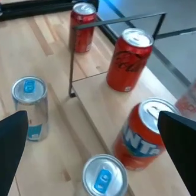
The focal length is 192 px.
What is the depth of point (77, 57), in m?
0.539
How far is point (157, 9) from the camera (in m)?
2.540
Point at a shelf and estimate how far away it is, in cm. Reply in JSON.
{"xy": [98, 118], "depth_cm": 36.5}
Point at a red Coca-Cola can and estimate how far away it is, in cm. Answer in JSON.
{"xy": [128, 61], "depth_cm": 33.6}
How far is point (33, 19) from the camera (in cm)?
63.5
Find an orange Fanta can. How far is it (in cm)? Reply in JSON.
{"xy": [148, 134], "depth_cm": 22.7}
